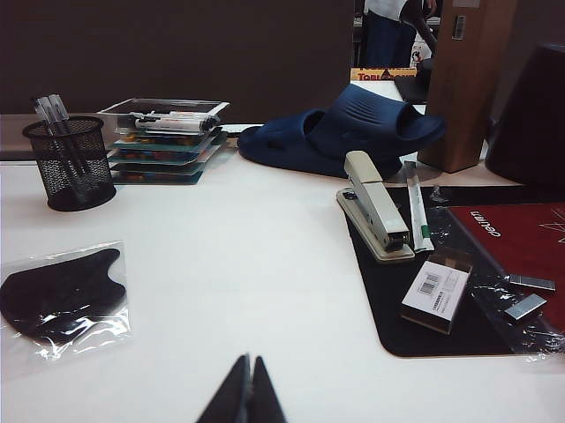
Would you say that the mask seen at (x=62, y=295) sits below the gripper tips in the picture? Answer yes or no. No.
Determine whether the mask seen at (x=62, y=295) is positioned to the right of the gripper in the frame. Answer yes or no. No.
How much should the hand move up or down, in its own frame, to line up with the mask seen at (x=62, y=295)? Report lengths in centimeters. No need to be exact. Down by 17 cm.
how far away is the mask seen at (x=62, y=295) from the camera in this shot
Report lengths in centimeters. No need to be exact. 36 cm.
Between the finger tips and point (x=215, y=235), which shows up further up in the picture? Point (x=215, y=235).
